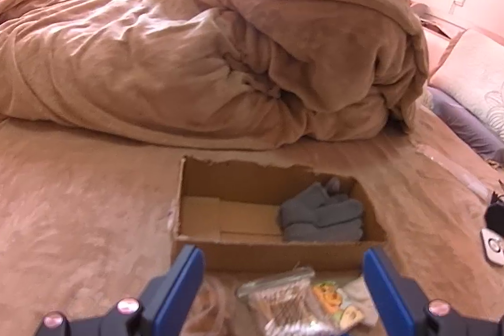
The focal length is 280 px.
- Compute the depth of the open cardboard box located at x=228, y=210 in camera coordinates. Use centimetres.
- 37.3 cm
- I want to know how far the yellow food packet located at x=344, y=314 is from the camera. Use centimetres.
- 26.9 cm
